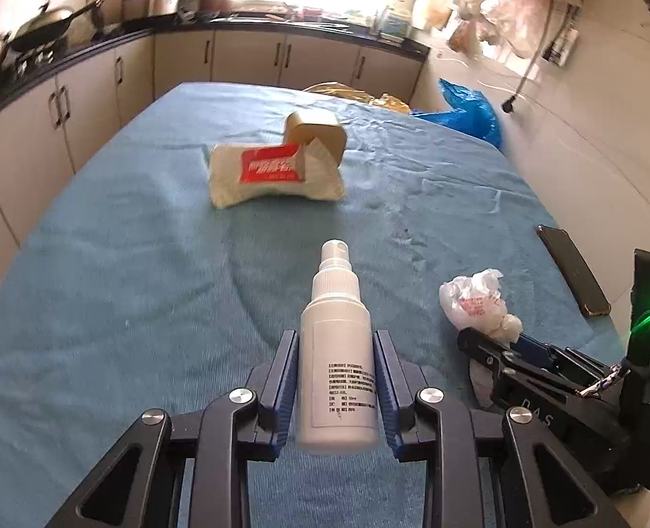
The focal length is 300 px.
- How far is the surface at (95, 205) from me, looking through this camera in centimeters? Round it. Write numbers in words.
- Twenty-two centimetres.
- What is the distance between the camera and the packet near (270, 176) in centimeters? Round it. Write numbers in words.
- Twenty-six centimetres.
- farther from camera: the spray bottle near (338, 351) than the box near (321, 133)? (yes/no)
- No.
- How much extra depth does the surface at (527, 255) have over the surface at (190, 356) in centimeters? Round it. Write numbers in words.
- Fifteen centimetres.
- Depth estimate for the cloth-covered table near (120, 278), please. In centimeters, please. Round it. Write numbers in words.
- Eighteen centimetres.
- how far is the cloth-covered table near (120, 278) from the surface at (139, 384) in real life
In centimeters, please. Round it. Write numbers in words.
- Eight centimetres.
